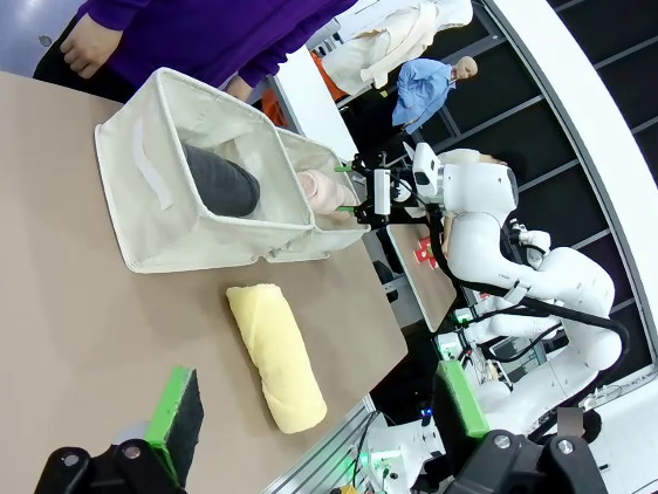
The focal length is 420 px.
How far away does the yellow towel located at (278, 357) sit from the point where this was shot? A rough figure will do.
565 mm

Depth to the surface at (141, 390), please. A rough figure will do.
408 mm

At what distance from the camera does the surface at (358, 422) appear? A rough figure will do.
1077 mm

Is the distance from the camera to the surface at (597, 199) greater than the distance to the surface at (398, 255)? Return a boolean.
true

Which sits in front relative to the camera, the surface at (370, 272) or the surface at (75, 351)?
the surface at (75, 351)

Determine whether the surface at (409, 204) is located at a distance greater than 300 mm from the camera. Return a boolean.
true

